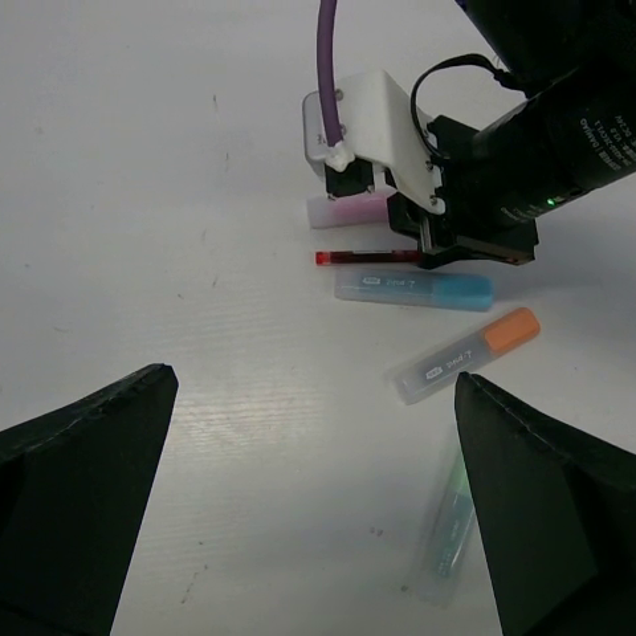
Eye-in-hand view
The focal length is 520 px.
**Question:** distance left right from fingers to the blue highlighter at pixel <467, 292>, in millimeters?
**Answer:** I'd say 104 millimeters right.

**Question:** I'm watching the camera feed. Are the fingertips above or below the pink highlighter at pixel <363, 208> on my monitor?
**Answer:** In the image, the fingertips are below the pink highlighter at pixel <363, 208>.

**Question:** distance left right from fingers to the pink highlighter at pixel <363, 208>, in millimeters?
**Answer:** I'd say 28 millimeters right.

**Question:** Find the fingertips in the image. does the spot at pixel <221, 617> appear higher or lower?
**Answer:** The spot at pixel <221, 617> is lower in the image.

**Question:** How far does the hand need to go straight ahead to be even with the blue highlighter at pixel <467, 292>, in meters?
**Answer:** The blue highlighter at pixel <467, 292> is 0.180 meters ahead.

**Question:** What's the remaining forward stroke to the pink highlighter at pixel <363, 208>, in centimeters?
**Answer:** 24.2 centimeters ahead.

